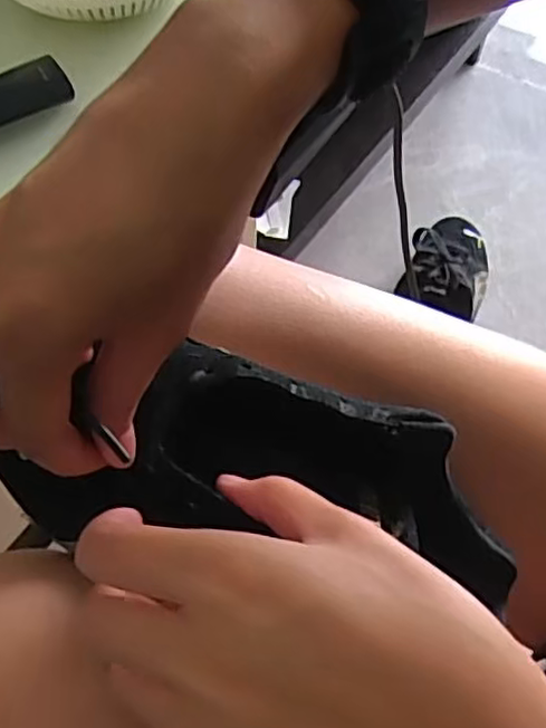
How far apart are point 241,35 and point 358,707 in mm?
168

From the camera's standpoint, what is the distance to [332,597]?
0.621 feet

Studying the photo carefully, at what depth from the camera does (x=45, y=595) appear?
9.71 inches

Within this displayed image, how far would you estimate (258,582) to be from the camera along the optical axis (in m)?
0.19

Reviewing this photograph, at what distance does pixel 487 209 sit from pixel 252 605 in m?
0.93

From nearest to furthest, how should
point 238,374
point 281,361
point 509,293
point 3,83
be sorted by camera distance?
point 238,374
point 281,361
point 3,83
point 509,293

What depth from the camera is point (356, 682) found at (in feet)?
0.60

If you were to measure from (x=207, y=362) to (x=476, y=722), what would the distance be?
149 millimetres

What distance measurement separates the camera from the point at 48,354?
0.596ft

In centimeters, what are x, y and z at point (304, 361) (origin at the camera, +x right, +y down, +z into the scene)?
(1.4, -0.2, 33.2)

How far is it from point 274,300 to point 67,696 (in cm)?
17.7

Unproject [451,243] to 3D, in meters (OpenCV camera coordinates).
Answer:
(0.218, -0.147, 0.888)

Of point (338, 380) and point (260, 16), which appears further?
point (338, 380)

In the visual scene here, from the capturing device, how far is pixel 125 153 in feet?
0.58

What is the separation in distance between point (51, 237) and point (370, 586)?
4.70 inches

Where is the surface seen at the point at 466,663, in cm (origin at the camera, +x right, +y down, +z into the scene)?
(4.6, 7.2, 18.4)

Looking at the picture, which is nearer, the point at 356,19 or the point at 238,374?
the point at 356,19

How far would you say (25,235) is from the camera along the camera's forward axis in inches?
6.66

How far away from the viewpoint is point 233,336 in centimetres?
32.3

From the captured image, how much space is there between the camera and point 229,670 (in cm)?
18.6

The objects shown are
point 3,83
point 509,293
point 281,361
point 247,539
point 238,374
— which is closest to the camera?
point 247,539

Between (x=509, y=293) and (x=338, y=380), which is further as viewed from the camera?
(x=509, y=293)

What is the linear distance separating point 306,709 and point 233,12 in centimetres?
17.7
